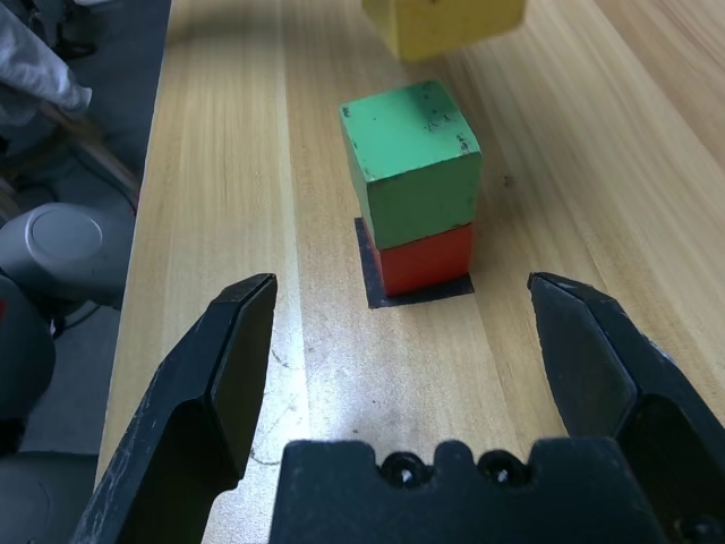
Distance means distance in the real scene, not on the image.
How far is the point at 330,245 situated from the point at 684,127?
0.201 meters

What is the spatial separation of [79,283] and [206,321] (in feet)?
1.269

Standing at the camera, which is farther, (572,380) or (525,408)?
(525,408)

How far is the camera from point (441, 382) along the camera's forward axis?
18.4cm

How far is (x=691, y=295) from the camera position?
0.621 feet

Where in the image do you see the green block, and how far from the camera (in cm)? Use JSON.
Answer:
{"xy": [412, 160], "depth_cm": 14.5}

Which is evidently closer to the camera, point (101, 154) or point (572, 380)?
point (572, 380)

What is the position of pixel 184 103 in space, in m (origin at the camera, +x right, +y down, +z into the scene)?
(-0.116, -0.112, 0.297)

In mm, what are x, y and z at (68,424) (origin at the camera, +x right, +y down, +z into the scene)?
(-648, 343, 993)

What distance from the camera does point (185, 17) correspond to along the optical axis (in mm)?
352

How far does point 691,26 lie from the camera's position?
0.280m

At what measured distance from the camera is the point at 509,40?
29.5cm

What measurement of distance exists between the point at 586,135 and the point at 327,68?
168 mm

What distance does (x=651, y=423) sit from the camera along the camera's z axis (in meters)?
0.075

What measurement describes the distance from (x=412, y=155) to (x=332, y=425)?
0.109 metres

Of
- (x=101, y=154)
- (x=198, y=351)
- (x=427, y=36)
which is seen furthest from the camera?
(x=101, y=154)

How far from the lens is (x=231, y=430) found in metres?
0.089

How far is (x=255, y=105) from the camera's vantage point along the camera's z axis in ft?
0.947
